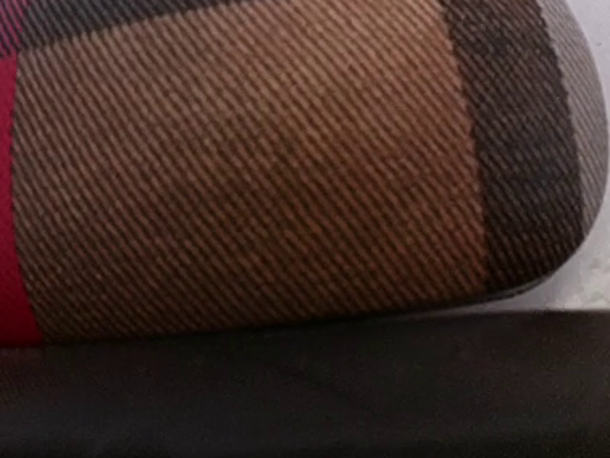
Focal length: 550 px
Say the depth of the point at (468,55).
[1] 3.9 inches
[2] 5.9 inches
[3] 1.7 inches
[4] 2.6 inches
[4]
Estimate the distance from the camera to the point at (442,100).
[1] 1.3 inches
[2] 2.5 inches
[2]
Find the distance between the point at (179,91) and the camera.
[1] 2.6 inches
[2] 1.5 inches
[1]
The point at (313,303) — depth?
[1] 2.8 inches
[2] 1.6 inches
[1]
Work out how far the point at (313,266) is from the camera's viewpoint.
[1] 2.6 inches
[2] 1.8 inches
[1]
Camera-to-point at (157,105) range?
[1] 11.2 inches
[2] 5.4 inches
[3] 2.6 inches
[3]
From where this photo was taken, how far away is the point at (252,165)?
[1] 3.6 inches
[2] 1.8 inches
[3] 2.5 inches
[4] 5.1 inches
[3]
